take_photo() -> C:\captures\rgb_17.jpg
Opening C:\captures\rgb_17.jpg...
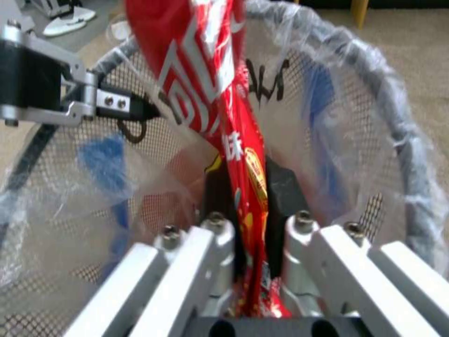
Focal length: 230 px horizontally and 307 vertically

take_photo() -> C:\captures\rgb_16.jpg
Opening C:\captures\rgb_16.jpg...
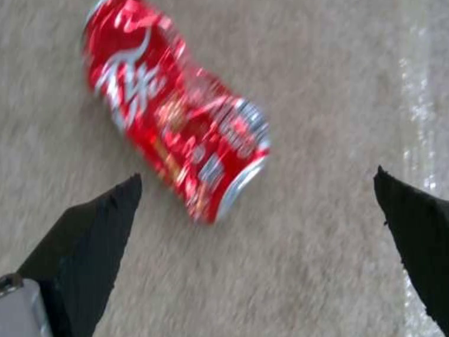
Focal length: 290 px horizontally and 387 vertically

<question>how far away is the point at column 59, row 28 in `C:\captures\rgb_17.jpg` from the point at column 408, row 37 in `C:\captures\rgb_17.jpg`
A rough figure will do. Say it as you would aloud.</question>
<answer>Eighty inches</answer>
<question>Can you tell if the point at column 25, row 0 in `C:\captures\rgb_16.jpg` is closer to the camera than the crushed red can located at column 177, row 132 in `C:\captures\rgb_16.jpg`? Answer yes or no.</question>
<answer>No</answer>
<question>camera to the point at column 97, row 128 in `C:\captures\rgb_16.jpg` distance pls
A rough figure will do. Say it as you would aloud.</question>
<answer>Eight inches</answer>
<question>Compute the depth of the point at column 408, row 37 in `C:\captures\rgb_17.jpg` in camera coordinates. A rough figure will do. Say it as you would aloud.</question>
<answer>Forty-four inches</answer>
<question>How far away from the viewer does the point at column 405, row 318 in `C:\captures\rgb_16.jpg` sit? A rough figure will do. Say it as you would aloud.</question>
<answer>Ten inches</answer>
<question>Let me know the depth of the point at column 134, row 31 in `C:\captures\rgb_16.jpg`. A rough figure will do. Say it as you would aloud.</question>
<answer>Seven inches</answer>
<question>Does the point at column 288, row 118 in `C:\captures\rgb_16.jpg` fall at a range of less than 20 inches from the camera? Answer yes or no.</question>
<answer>Yes</answer>
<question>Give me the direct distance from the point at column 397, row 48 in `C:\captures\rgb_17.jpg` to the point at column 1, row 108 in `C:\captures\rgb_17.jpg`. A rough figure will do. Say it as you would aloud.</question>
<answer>Fifty-four inches</answer>
